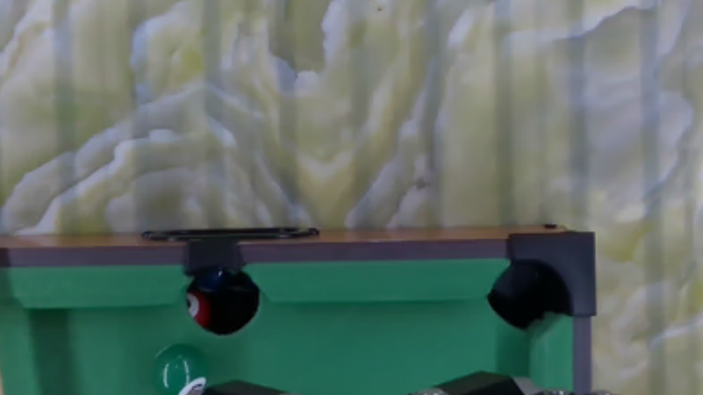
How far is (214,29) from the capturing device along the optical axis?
44.3cm

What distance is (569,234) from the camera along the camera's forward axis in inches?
14.70

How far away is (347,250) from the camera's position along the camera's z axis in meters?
0.375

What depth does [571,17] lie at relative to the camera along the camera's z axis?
44.2 cm

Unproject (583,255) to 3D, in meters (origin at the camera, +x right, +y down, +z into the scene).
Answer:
(0.107, 0.027, 0.373)

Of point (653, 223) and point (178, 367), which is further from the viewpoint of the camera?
point (653, 223)

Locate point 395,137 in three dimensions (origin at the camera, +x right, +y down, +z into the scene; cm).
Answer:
(2.4, -3.3, 44.5)

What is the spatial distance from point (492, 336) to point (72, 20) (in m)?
0.279

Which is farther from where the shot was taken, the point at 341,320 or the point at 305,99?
the point at 305,99

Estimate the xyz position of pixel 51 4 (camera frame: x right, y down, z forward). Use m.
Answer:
(-0.163, -0.105, 0.443)

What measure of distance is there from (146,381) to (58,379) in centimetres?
4.2

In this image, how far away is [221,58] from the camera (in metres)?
0.444

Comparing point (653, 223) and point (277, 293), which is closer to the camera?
point (277, 293)

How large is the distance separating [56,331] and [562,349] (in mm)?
239

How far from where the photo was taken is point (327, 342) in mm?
393

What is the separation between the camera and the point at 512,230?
0.394 meters

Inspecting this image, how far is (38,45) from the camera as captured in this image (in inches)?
17.47

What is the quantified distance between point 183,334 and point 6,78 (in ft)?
0.580

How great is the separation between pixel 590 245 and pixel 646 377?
0.121 metres

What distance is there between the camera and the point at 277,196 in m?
0.447

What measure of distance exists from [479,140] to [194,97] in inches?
6.24
